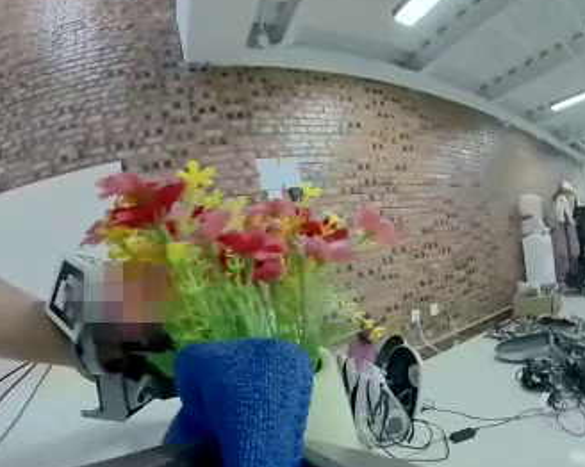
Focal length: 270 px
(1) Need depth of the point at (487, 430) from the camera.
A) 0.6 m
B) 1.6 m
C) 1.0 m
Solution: C
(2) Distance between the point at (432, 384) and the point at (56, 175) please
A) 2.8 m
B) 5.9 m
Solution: A
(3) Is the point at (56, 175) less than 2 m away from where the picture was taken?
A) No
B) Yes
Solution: B
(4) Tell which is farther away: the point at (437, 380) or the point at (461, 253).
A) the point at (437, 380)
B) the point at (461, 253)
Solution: B
